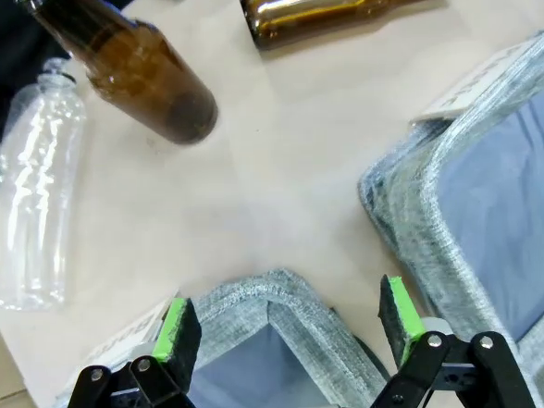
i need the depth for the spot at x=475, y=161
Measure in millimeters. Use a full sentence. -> The z-distance from the camera to the spot at x=475, y=161 is 228 mm.
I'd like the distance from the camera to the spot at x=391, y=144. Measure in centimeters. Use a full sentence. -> The distance from the camera to the spot at x=391, y=144 is 24.9 cm.
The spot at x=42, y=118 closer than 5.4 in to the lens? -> no
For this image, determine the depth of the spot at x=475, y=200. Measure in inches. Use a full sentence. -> The spot at x=475, y=200 appears at a camera distance of 8.9 in.
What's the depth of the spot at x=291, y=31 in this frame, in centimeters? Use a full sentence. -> Measured from the camera, the spot at x=291, y=31 is 23.7 cm away.
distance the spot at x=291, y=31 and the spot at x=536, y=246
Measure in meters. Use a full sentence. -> The spot at x=291, y=31 and the spot at x=536, y=246 are 0.262 m apart.
